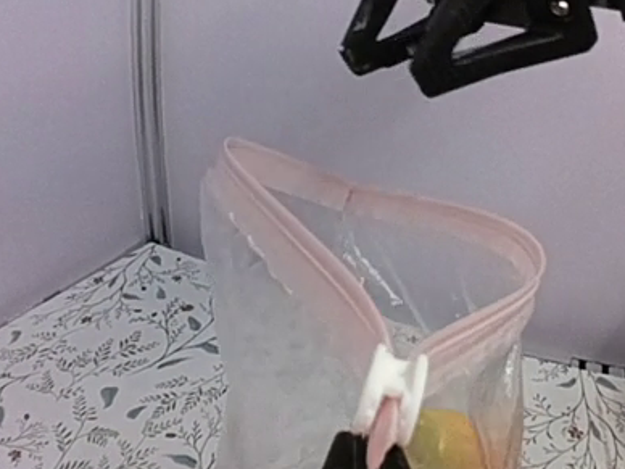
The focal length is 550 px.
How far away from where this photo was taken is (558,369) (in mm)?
559

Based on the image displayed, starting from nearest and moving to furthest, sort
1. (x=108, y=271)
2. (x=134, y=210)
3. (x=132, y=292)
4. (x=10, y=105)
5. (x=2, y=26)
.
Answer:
(x=2, y=26), (x=10, y=105), (x=132, y=292), (x=108, y=271), (x=134, y=210)

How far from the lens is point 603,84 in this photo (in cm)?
50.3

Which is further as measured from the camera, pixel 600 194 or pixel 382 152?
pixel 382 152

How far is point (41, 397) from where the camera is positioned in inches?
19.83

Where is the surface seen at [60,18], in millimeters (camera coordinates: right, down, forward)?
(-320, -258, 600)

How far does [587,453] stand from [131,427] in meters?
0.425

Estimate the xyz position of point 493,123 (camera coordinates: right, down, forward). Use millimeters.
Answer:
(200, -121, 575)

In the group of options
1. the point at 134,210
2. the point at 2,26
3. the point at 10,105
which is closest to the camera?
the point at 2,26

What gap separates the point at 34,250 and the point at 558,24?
666mm

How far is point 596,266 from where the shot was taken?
58.1cm

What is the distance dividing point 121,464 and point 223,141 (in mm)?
454

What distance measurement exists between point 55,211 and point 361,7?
1.965 ft

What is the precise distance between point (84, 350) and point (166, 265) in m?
0.207

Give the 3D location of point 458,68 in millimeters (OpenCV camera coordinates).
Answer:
(49, -56, 175)

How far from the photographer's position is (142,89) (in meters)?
0.756

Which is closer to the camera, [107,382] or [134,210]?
[107,382]

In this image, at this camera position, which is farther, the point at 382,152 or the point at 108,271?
the point at 108,271

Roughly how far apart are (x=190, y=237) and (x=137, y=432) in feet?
1.332

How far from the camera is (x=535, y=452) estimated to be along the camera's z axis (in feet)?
1.491

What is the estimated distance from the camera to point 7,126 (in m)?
0.575

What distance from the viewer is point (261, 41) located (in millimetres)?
664

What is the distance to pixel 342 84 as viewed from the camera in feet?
2.093
